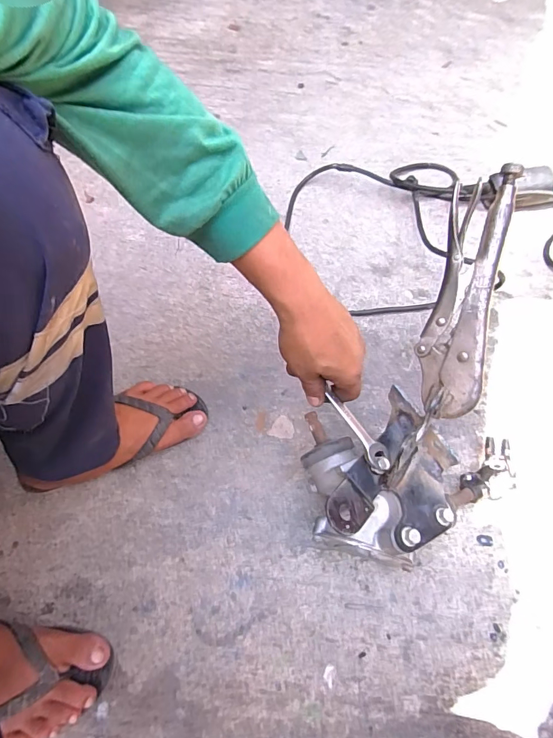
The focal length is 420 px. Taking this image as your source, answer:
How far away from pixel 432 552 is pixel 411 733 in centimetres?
18.4

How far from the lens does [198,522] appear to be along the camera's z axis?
1.735ft

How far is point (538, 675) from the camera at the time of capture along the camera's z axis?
1.531 ft

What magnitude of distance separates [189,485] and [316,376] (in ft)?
0.857

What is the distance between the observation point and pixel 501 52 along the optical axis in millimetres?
1067

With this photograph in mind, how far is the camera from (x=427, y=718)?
444 mm

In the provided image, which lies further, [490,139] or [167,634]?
[490,139]

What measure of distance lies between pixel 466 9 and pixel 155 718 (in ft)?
5.518

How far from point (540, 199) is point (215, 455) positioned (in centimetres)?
76.0

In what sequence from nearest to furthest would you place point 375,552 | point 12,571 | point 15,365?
1. point 15,365
2. point 375,552
3. point 12,571

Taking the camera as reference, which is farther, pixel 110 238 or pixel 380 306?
pixel 110 238

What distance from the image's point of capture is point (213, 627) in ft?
1.574

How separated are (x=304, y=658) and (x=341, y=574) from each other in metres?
0.097

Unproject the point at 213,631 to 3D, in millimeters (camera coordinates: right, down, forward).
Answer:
(-73, 302, 477)

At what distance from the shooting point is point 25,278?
0.213 meters

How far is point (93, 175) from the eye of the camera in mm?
809

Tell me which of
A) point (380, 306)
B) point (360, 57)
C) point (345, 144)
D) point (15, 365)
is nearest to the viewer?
point (15, 365)

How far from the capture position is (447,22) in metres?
1.140

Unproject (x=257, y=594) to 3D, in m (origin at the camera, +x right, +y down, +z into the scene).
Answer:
(-0.022, 0.268, 0.495)

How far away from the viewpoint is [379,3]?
45.99 inches

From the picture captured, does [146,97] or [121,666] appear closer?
[146,97]

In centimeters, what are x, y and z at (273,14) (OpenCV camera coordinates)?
(-0.8, -93.3, 112.2)

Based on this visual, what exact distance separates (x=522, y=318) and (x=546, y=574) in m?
0.386
